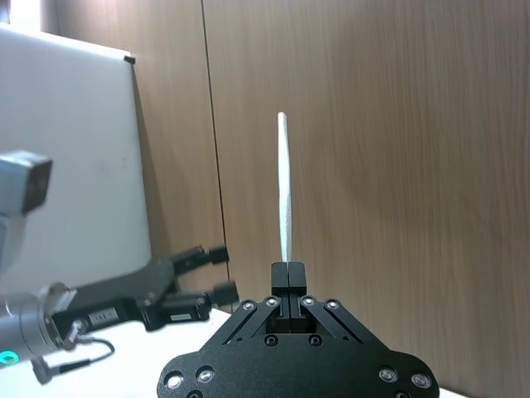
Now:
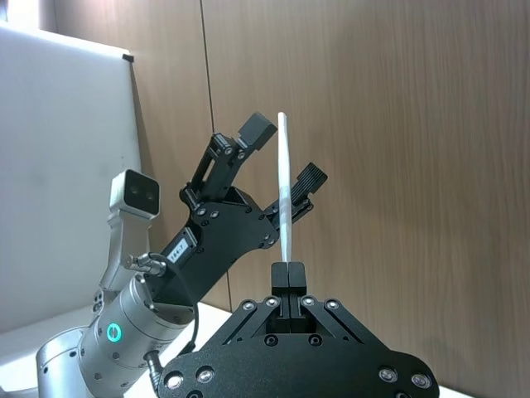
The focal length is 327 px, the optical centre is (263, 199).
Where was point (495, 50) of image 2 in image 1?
[495, 51]
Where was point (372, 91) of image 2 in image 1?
[372, 92]
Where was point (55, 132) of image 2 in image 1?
[56, 133]
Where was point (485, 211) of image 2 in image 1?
[485, 211]
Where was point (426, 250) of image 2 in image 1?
[427, 250]
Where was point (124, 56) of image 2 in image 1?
[126, 58]
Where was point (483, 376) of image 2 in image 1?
[484, 376]
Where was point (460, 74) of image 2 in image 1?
[460, 74]
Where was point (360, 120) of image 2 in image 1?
[361, 121]
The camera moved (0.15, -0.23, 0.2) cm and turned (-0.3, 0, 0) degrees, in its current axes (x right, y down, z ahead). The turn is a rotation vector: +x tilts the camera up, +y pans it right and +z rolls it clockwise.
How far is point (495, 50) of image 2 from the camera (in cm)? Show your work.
Match in image 1: (495, 51)
Lens distortion: small
Without the rotation = (495, 51) rotated by (0.3, 0, 0) degrees = (496, 49)
Parallax in x = 496 - 495 = 1 px, too small to triangulate
Depth ~ 30.3 cm
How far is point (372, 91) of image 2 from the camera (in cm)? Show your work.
Match in image 1: (372, 92)
Lens distortion: small
Without the rotation = (372, 92) rotated by (0.3, 0, 0) degrees = (372, 90)
Parallax in y = 90 - 91 = -1 px, too small to triangulate
Depth ~ 39.6 cm
